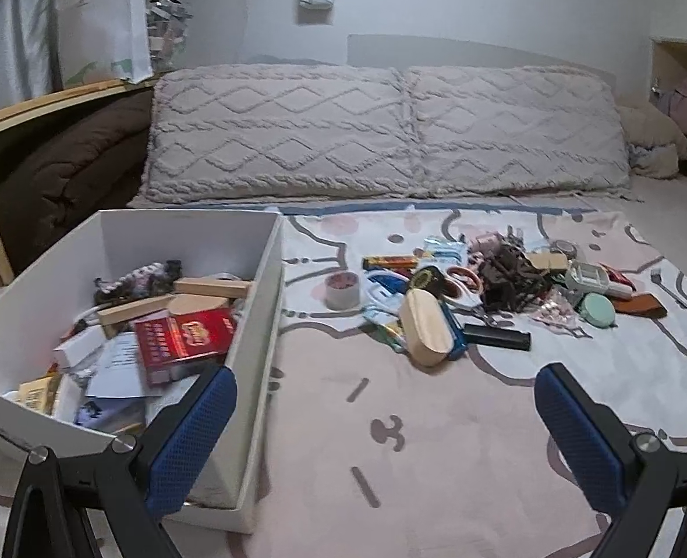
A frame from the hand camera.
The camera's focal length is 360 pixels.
Find the distance between the surface at (625,39) and the surface at (424,184). Measure in centimeters. No need to be exact. -> 133 cm
Estimate the distance that separates the surface at (153,323) and the surface at (385,39). Measure in centimeters. No need to be exact. -> 122 cm
For the log: distance between the surface at (456,32) and the surface at (356,198) in centimeters? No need to be exact. -> 85 cm
Estimate depth: the surface at (248,194). Measure in centimeters. No need to be exact. -> 74 cm
How far does the surface at (456,32) lie from the point of view of this shot in centimeters? No need to be exact. -> 103 cm
distance from camera to the surface at (356,198) in centimeters? No need to be exact. -> 77 cm
Give me the range from the camera to the surface at (424,184). Measure in centimeters. No need to be exact. -> 78 cm
